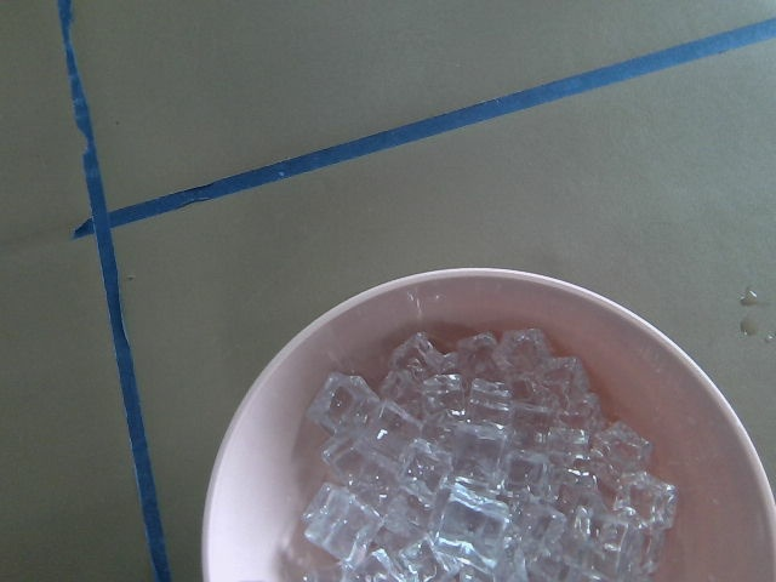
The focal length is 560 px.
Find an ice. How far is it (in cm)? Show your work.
Pixel: (343, 403)
Edge pixels: (326, 429), (361, 377)
Span in pixels = sqrt((361 - 326)^2 + (429 - 377)^2) = 63 px
Actual span: about 2.9 cm
Depth = focal length * actual span / span in pixels = 560 * 2.9 / 63 = 25.8 cm
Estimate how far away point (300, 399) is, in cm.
24.9
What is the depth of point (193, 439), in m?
0.318
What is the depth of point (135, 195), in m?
0.337
